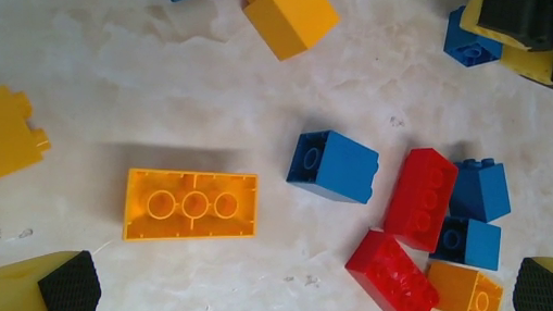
Q1. If the end effector travels 8.4 in straight along where it's pointed, does it stop short of the red block near (380, 265)? (Y/N)
A1. N

Q2. Determine whether the gripper is lined up with the blue brick near (332, 165) to a tolerance of 0.98 in. (Y/N)
A2. N

Q3. what is distance of the blue brick near (332, 165) to the camera
Reply in plain English.
A3. Roughly 9.3 in.

Q4. How deep is the small orange block near (171, 203) relative to the fingertips, in the gripper's pointing direction? Reply in plain English.
A4. 3.6 in ahead.

Q5. Does the end effector have to travel left to line up with the red block near (380, 265)? (Y/N)
A5. N

Q6. The small orange block near (171, 203) is on the left or the right of the end effector? Reply in plain English.
A6. Left, that's it.

